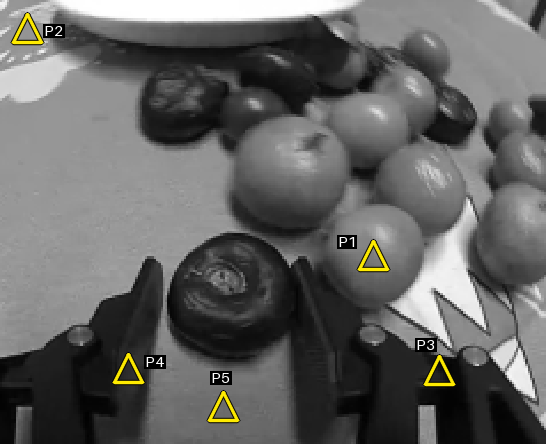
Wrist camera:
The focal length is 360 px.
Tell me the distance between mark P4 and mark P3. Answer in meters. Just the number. 0.075
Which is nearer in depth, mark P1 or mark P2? mark P1
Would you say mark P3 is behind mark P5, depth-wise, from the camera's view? No
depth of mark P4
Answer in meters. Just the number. 0.075
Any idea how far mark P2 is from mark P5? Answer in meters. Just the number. 0.302
